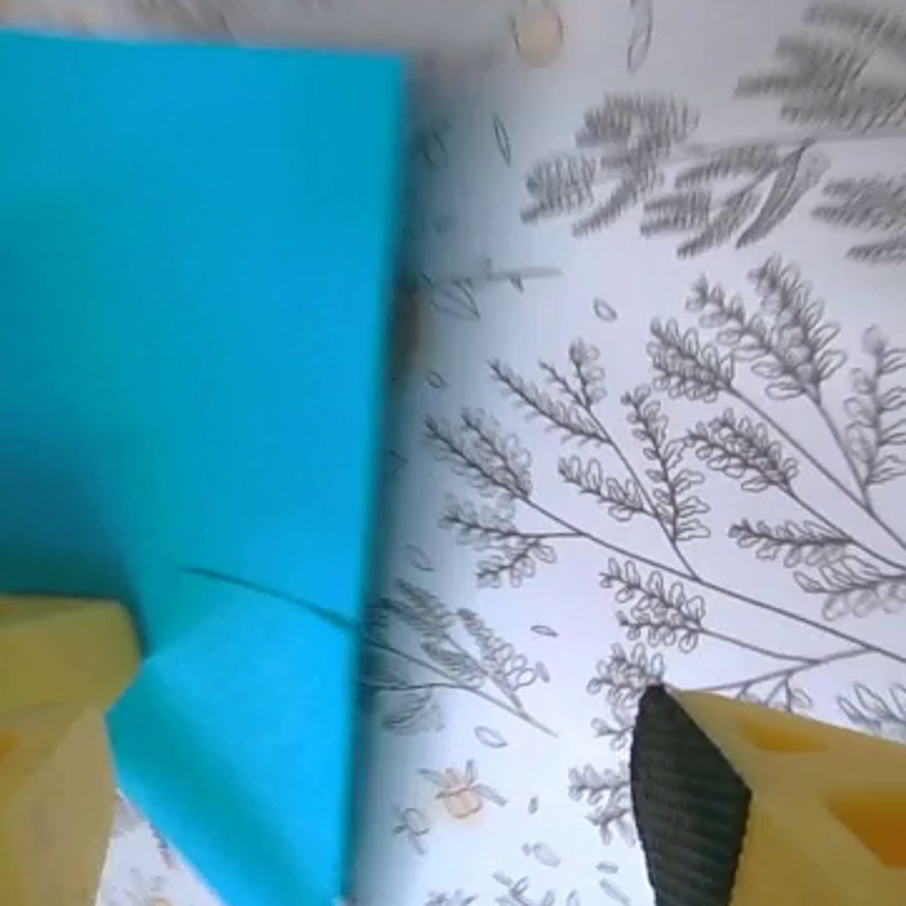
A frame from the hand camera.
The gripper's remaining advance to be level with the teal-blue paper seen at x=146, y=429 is 0.09 m.
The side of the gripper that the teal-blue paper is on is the left.
